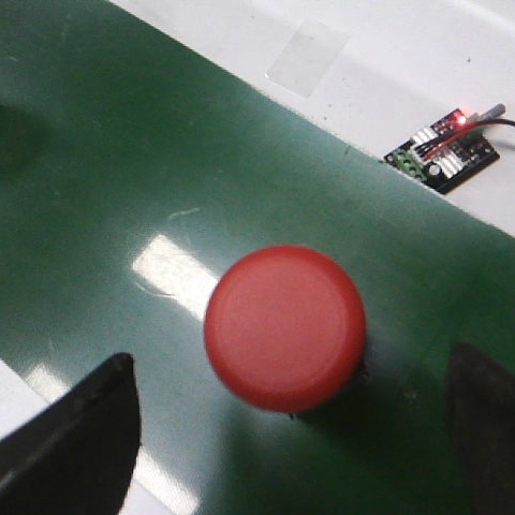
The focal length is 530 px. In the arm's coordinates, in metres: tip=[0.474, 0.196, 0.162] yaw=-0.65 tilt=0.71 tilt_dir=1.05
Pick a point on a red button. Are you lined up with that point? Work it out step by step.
Red button: pixel (284, 317)
Spot straight below the gripper: (301, 390)
Error right in the picture ≈ -0.004 m
Error up in the picture ≈ 0.017 m
Picture right, in the arm's axes = (cos(yaw), sin(yaw)) = (cos(-0.65), sin(-0.65)) = (0.796, -0.605)
Picture up, in the arm's axes = (-sin(yaw), cos(yaw)) = (0.605, 0.796)
Move = error right * picture right + error up * picture up = -0.004 * (0.796, -0.605) + 0.017 * (0.605, 0.796) = (0.007, 0.016) m
New position = tip + move = (0.474, 0.196) + (0.007, 0.016) = (0.481, 0.212) m
Length of the move = sqrt(0.007^2 + 0.016^2) = 0.017 m
Lined up (within 0.02 m)? 0.017 < 0.02, so yes
